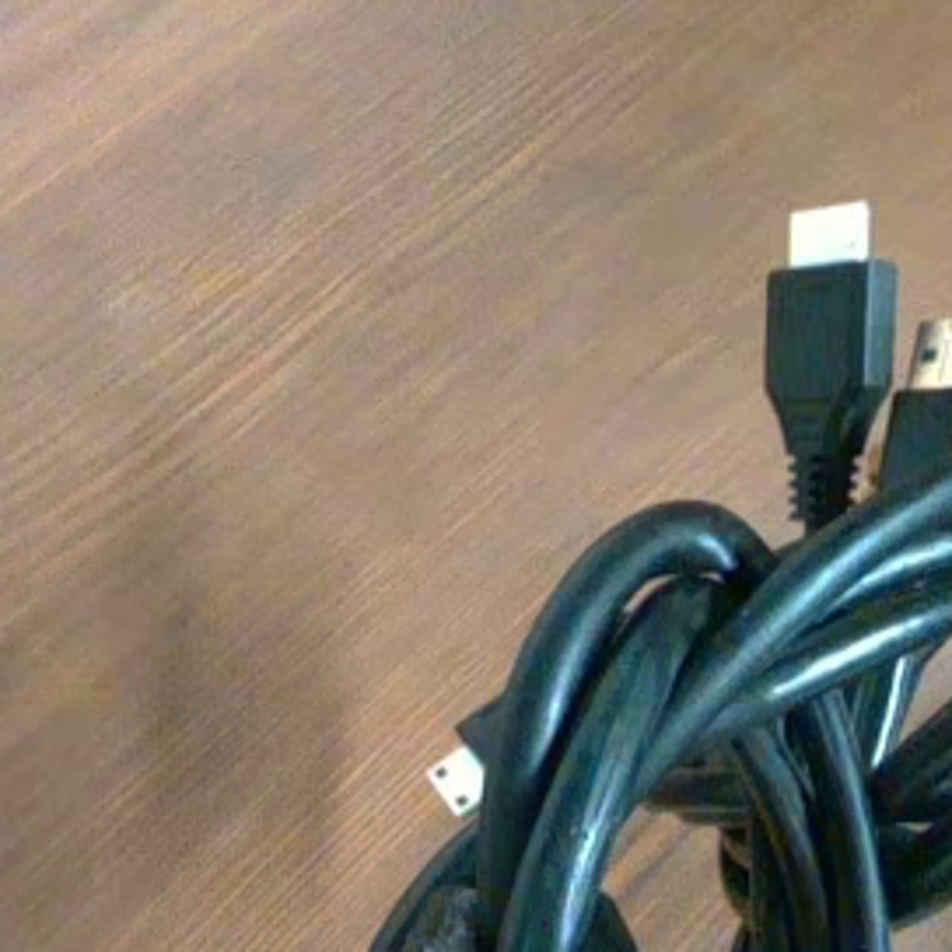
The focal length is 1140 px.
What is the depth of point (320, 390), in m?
0.337
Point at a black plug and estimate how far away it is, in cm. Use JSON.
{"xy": [834, 292], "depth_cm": 18.0}
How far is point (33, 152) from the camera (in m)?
0.359
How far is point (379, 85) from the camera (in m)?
0.380
